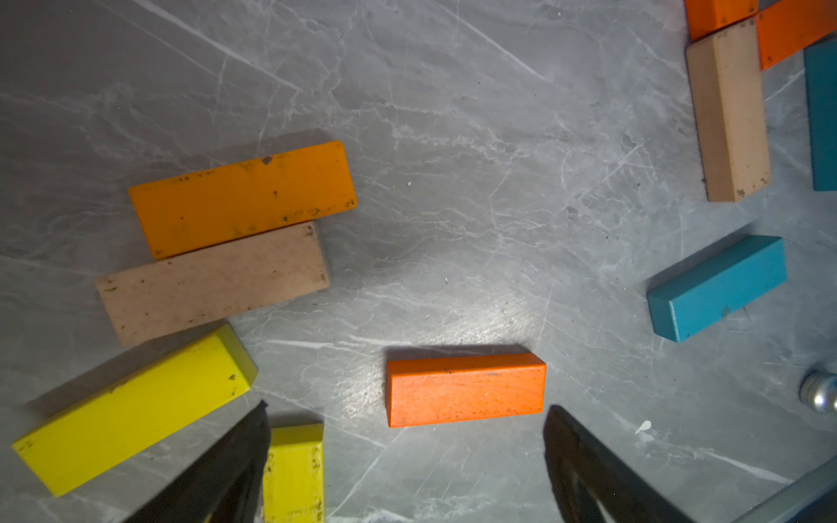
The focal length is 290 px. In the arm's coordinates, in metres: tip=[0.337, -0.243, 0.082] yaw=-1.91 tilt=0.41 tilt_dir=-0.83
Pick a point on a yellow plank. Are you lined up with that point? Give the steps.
Yellow plank: at (295, 471)
Spot straight below the gripper: (386, 343)
Gap right in the picture ≈ -0.046 m
Gap up in the picture ≈ -0.052 m
Picture right, in the arm's axes = (cos(yaw), sin(yaw)) = (cos(-1.91), sin(-1.91)) = (-0.333, -0.943)
Picture up, in the arm's axes = (-sin(yaw), cos(yaw)) = (0.943, -0.333)
Move = gap right × picture right + gap up × picture up = -0.046 × (-0.333, -0.943) + (-0.052) × (0.943, -0.333) = (-0.034, 0.061) m
Target = tip + move = (0.337, -0.243) + (-0.034, 0.061) = (0.303, -0.182) m
Length of the move = √((-0.034)² + 0.061²) = 0.070 m
Lined up (within 0.02 m)? 0.070 ≥ 0.02, so no
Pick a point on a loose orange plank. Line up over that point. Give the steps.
Loose orange plank: at (467, 389)
Spot straight below the gripper: (386, 343)
Gap right in the picture ≈ 0.041 m
Gap up in the picture ≈ -0.023 m
Picture right, in the arm's axes = (cos(yaw), sin(yaw)) = (cos(-1.91), sin(-1.91)) = (-0.333, -0.943)
Picture up, in the arm's axes = (-sin(yaw), cos(yaw)) = (0.943, -0.333)
Move = gap right × picture right + gap up × picture up = 0.041 × (-0.333, -0.943) + (-0.023) × (0.943, -0.333) = (-0.035, -0.031) m
Target = tip + move = (0.337, -0.243) + (-0.035, -0.031) = (0.302, -0.274) m
Length of the move = √((-0.035)² + (-0.031)²) = 0.047 m
Already lined up (within 0.02 m)? 0.047 ≥ 0.02, so no
